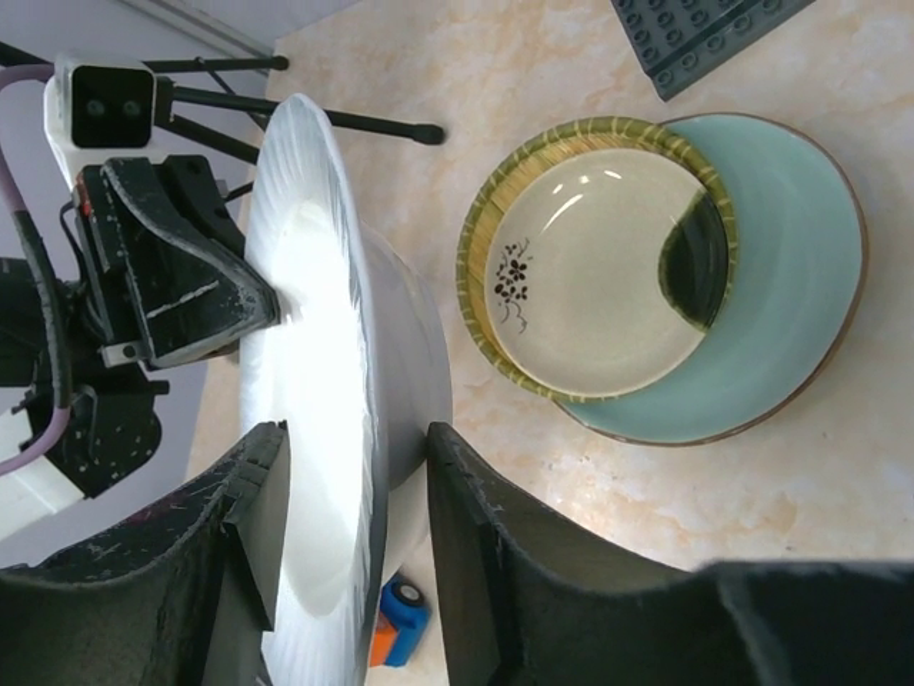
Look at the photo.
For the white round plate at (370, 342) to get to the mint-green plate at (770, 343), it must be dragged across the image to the right.
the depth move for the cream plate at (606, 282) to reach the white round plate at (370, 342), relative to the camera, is closer
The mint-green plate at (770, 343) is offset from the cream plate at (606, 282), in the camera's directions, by 0.06 m to the right, 0.04 m down and 0.07 m back.
